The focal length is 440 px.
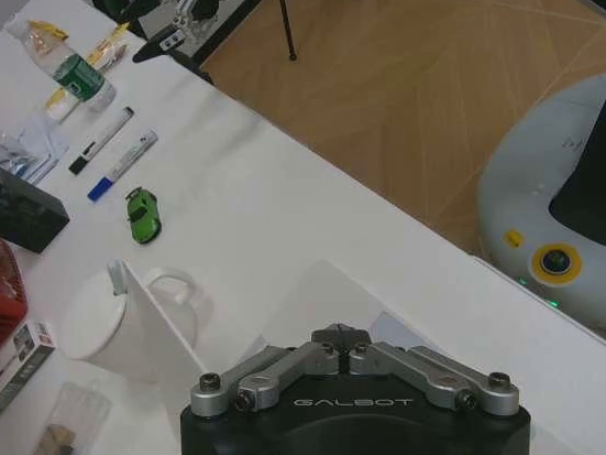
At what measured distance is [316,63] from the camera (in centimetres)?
195.5

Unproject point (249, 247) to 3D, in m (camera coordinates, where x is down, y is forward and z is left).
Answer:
(0.022, 0.472, 0.059)

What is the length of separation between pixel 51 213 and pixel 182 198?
23.5 centimetres

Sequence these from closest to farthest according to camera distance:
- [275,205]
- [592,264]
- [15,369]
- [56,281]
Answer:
[275,205], [15,369], [56,281], [592,264]

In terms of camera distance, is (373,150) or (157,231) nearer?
(157,231)

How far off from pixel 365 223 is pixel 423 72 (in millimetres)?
1399

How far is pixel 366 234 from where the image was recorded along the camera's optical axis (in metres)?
0.408

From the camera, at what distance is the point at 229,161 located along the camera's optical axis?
555mm

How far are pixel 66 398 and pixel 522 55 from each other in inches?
61.54

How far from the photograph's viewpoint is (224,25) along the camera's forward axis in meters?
2.502

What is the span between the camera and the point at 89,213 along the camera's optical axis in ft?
2.164

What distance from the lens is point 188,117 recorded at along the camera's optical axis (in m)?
0.648

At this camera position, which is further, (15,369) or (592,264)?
(592,264)

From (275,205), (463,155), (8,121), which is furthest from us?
(463,155)

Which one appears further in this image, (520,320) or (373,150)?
(373,150)

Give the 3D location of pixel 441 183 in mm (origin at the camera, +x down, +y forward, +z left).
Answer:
(-135, 1317, -426)

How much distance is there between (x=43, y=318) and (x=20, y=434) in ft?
0.483

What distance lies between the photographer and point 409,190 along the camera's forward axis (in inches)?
54.30

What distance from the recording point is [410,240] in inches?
15.08

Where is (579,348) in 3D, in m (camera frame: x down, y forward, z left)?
(0.083, 0.285, -0.188)

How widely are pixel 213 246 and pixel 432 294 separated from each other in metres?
0.258

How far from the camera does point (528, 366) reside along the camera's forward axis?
294 mm

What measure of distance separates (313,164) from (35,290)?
45.8 centimetres
